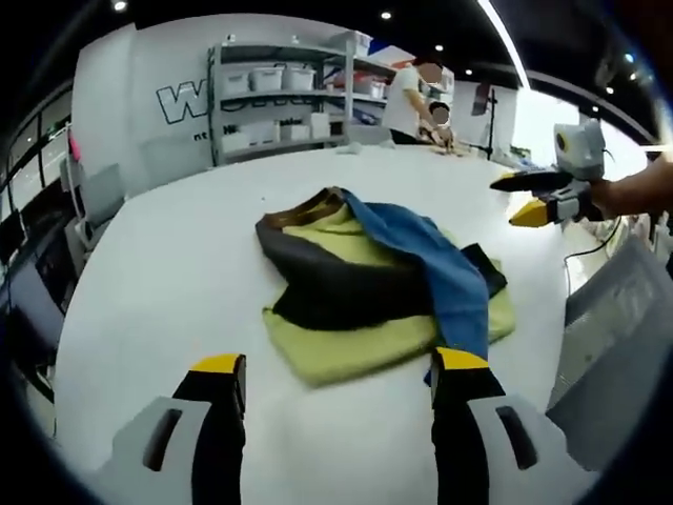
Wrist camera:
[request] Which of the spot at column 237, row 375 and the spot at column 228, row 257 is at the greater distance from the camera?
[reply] the spot at column 228, row 257
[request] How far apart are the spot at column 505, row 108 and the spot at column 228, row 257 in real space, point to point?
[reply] 627.9 cm
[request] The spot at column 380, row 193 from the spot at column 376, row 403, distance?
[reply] 46.9 cm
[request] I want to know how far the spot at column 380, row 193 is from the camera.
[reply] 52.4 cm
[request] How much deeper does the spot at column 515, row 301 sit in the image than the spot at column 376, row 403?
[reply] 7.9 cm
